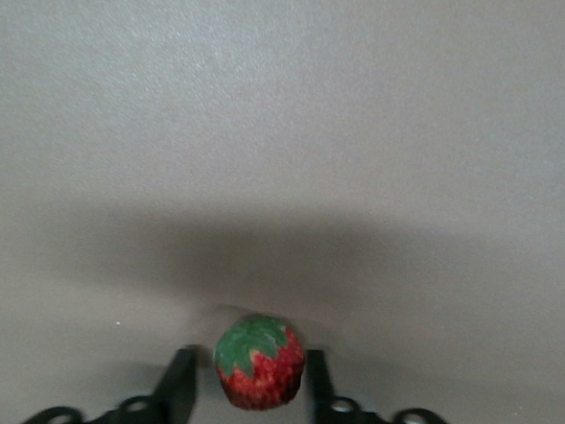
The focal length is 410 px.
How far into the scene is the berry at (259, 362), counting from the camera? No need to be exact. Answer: 5 inches
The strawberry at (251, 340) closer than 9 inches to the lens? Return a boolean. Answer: True
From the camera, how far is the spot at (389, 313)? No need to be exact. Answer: 6 inches
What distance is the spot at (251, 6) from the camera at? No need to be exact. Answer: 6 inches
